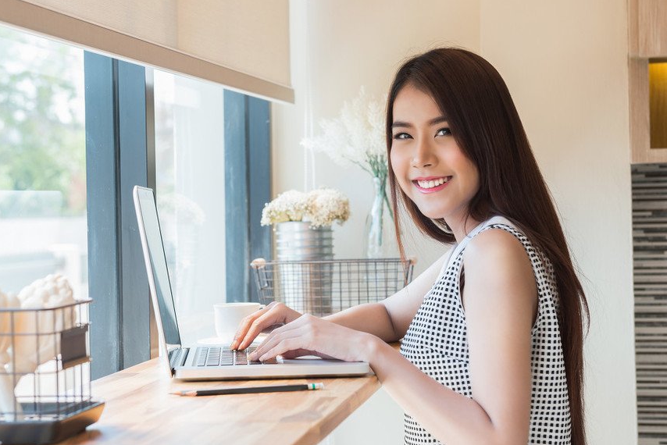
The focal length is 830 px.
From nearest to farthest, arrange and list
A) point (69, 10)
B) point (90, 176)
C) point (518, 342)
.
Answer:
point (518, 342), point (69, 10), point (90, 176)

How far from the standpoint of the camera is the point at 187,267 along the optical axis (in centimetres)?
234

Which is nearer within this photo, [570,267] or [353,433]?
[570,267]

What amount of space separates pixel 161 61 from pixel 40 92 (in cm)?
30

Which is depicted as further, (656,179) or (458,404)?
(656,179)

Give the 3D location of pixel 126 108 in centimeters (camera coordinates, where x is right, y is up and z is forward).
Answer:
(-50, 27, 198)

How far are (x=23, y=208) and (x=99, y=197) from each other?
30 cm

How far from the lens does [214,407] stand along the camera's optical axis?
3.99ft

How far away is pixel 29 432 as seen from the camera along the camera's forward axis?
39.4 inches

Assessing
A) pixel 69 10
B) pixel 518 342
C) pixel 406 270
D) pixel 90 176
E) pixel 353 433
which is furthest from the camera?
pixel 353 433

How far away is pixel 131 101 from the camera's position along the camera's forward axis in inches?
78.2

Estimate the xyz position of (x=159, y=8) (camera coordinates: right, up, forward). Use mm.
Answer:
(-398, 489, 1873)

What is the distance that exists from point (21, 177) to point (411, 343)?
2.65ft

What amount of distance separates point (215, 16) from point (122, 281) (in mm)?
737

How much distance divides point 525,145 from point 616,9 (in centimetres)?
118

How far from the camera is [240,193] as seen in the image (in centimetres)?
266

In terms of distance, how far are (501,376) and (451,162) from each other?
0.43 meters

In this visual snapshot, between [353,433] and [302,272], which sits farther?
[353,433]

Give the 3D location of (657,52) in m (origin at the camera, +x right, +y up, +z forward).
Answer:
(0.90, 0.47, 2.34)

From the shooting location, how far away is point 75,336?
3.51 ft

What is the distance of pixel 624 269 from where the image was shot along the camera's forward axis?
2452 millimetres

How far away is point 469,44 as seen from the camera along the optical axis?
2658mm

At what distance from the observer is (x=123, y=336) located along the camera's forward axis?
1.96 meters
